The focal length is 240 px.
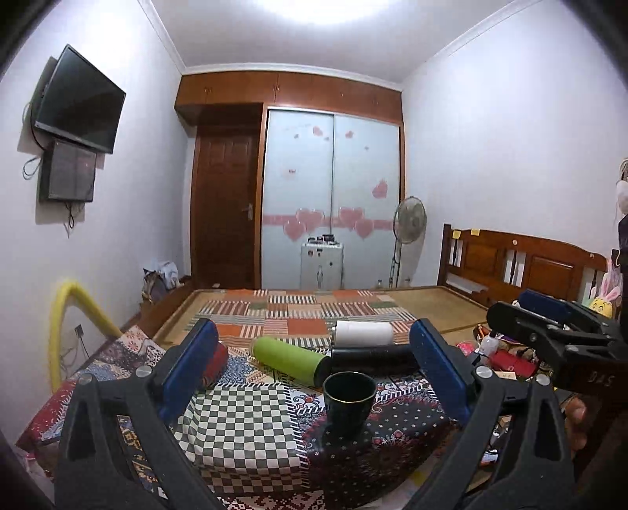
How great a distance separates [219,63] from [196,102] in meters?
0.528

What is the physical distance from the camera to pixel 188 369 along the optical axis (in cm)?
7.8

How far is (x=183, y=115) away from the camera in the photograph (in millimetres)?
2164

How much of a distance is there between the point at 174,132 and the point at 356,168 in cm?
203.7

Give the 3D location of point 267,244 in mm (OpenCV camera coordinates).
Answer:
(-466, -74, 2358)

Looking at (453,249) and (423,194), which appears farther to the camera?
(423,194)

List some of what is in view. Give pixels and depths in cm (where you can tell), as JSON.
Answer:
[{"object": "dark patterned cloth", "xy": [377, 443], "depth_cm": 25.7}, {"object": "black bottle", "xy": [371, 359], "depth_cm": 42.6}, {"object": "checked cloth", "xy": [240, 424], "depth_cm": 29.1}, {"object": "white bottle", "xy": [363, 334], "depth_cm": 49.4}, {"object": "green bottle", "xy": [289, 360], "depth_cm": 42.1}, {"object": "cup", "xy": [348, 397]}]

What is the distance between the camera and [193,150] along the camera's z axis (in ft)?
8.525

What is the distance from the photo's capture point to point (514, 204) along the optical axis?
107.2 centimetres

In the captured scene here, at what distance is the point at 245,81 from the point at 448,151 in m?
2.122

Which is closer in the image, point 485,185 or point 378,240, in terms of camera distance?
point 485,185

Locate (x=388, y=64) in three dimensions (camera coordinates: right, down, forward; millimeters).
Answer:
(771, -1953, 1862)

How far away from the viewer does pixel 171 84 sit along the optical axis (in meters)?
1.673

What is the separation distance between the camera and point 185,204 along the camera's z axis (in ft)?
8.759

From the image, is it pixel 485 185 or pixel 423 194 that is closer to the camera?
pixel 485 185

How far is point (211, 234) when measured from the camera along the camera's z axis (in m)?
2.814

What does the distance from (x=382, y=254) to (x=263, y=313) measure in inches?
66.41

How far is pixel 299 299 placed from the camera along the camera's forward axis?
144.5 centimetres
